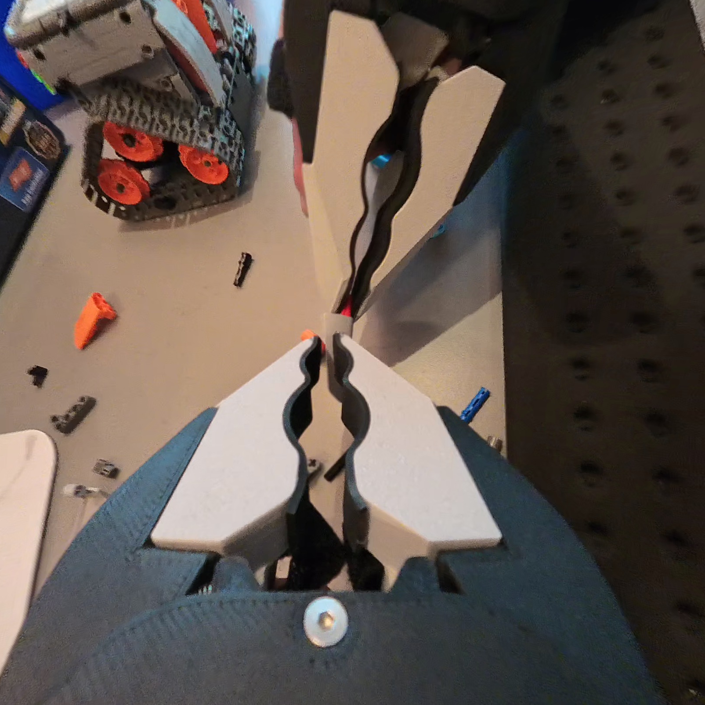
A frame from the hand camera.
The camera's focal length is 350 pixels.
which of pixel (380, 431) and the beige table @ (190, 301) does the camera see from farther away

beige table @ (190, 301)

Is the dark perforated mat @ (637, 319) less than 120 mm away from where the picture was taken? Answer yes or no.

No

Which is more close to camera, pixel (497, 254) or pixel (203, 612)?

pixel (203, 612)

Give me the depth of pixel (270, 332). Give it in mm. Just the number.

225

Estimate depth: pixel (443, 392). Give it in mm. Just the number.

186

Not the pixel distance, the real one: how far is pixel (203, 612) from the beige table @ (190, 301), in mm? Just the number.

237

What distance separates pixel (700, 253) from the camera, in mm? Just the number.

165

